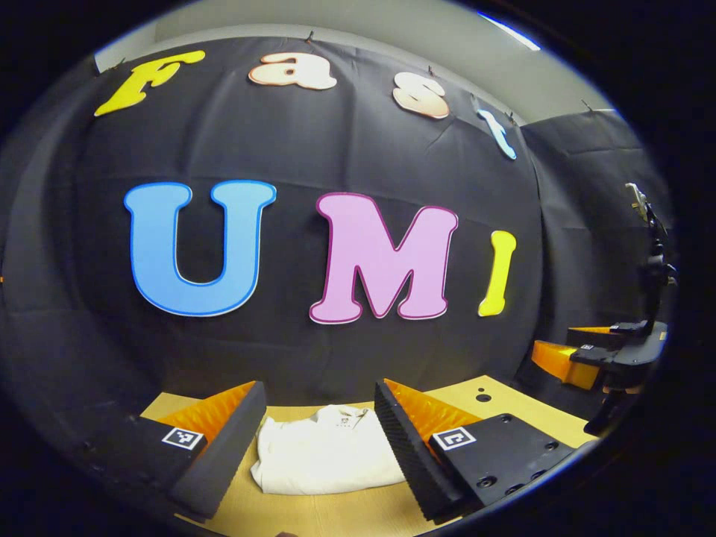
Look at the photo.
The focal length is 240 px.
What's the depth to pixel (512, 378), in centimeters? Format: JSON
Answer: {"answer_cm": 77.6}
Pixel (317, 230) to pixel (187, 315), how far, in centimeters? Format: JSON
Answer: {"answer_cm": 36.1}
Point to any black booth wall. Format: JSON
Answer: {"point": [292, 149]}
